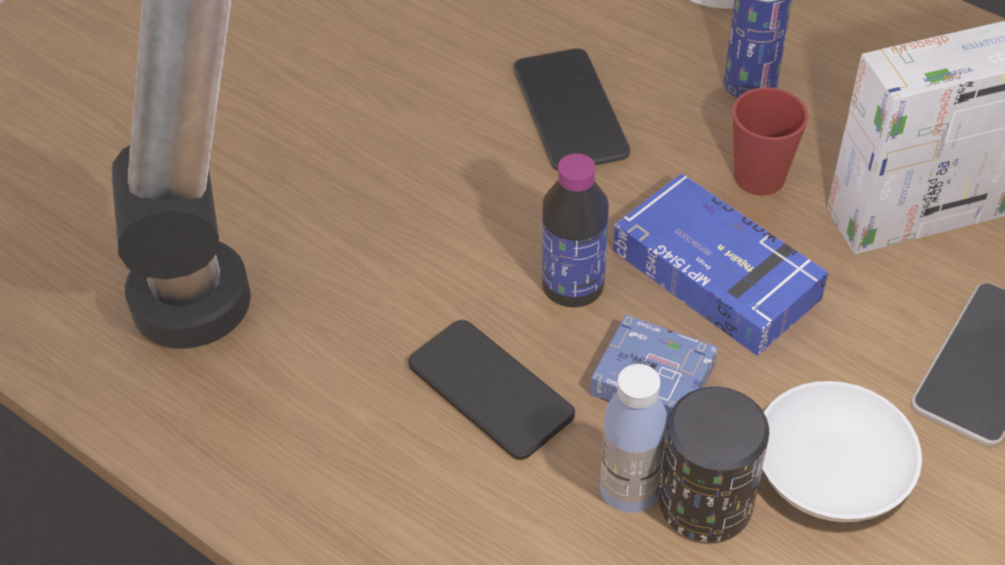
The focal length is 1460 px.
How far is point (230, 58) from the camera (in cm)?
149.7
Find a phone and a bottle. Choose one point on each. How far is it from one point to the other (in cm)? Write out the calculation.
Phone: pixel (970, 372), depth: about 121.7 cm
Bottle: pixel (634, 441), depth: about 106.9 cm
Difference in the image plane: about 29.6 cm
Depth difference = 121.7 - 106.9 = 14.8 cm
Straight-line distance = sqrt(difference in the image plane^2 + depth difference^2) = sqrt(29.6^2 + 14.8^2) = 33.1 cm
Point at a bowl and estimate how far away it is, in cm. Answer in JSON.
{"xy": [840, 451], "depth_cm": 117.4}
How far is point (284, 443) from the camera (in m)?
1.192
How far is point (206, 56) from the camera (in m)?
1.052
